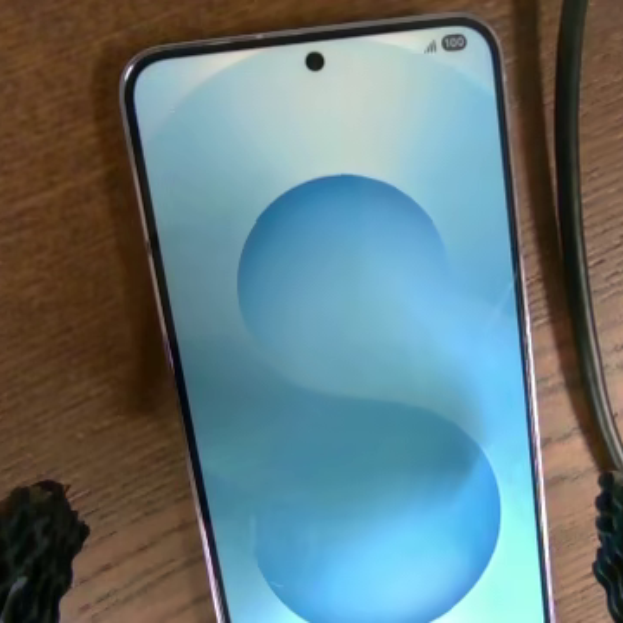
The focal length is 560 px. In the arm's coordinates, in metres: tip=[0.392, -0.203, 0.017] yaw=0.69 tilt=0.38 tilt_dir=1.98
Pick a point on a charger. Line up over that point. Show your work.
Charger: pixel (582, 260)
Going straight down, the gripper lands at: (328, 472)
Error right in the picture ≈ 0.055 m
Error up in the picture ≈ 0.043 m
Picture right, in the arm's axes = (cos(yaw), sin(yaw)) = (cos(0.69), sin(0.69)) = (0.771, 0.637)
Picture up, in the arm's axes = (-sin(yaw), cos(yaw)) = (-0.637, 0.771)
Move = error right × picture right + error up × picture up = 0.055 × (0.771, 0.637) + 0.043 × (-0.637, 0.771) = (0.015, 0.068) m
Goal = tip + move = (0.392, -0.203) + (0.015, 0.068) = (0.407, -0.135) m
Length of the move = √(0.015² + 0.068²) = 0.070 m
Lined up to begin with (within 0.02 m)? 0.070 ≥ 0.02, so no
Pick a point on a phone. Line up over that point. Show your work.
Phone: pixel (333, 329)
Going straight down, the gripper lands at: (328, 472)
Error right in the picture ≈ 0.001 m
Error up in the picture ≈ 0.029 m
Picture right, in the arm's axes = (cos(yaw), sin(yaw)) = (cos(0.69), sin(0.69)) = (0.771, 0.637)
Picture up, in the arm's axes = (-sin(yaw), cos(yaw)) = (-0.637, 0.771)
Move = error right × picture right + error up × picture up = 0.001 × (0.771, 0.637) + 0.029 × (-0.637, 0.771) = (-0.018, 0.023) m
Goal = tip + move = (0.392, -0.203) + (-0.018, 0.023) = (0.374, -0.180) m
Length of the move = √((-0.018)² + 0.023²) = 0.029 m
Lined up to begin with (within 0.02 m)? 0.029 ≥ 0.02, so no
